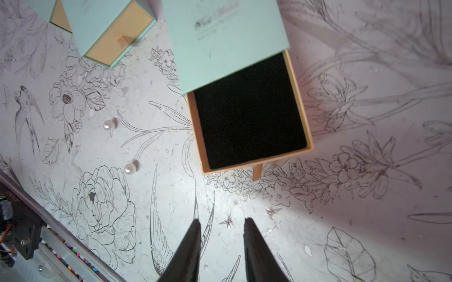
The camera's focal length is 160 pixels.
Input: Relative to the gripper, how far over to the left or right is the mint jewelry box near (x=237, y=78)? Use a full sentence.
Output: Lining my fingers up with the mint jewelry box near (x=237, y=78) takes a sideways move of 0.5 inches to the right.
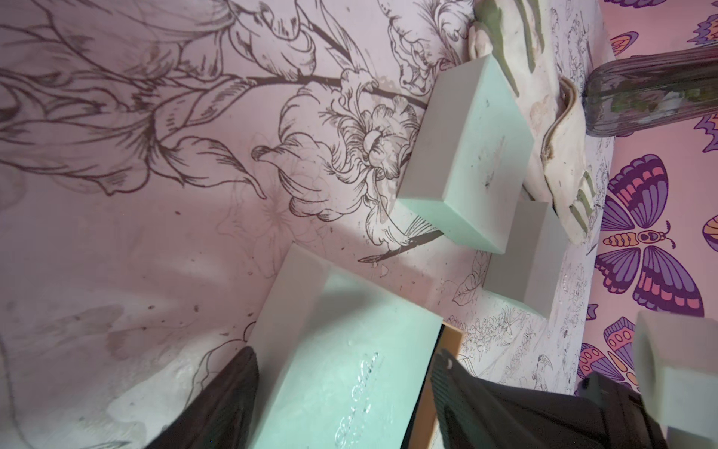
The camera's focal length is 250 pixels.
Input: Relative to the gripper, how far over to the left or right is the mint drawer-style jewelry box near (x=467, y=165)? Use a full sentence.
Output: Lining my fingers up with the mint drawer-style jewelry box near (x=467, y=165) takes a sideways move of 2.8 inches to the right.
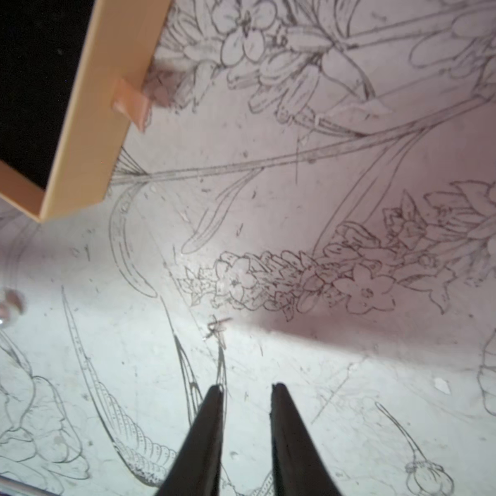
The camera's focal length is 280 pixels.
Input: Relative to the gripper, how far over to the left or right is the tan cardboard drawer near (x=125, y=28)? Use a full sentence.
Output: Lining my fingers up with the tan cardboard drawer near (x=125, y=28) takes a sideways move of 1.4 inches to the left.
